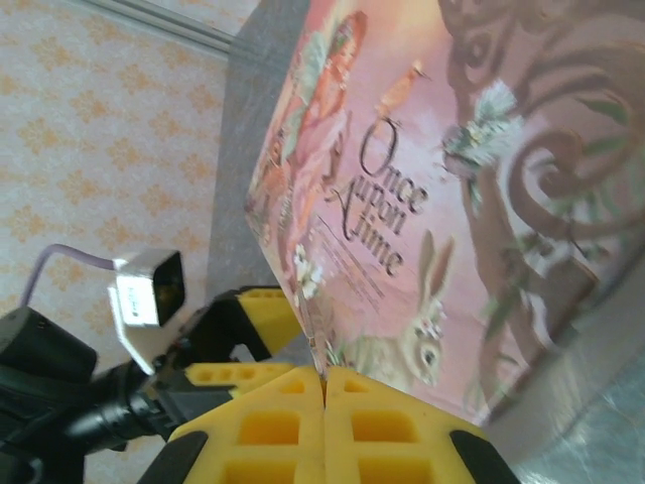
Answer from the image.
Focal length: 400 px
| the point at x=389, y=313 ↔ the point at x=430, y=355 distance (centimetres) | 2.7 |
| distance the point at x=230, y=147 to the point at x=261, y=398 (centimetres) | 65.1 |
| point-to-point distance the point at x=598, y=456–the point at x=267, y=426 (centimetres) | 16.9 |
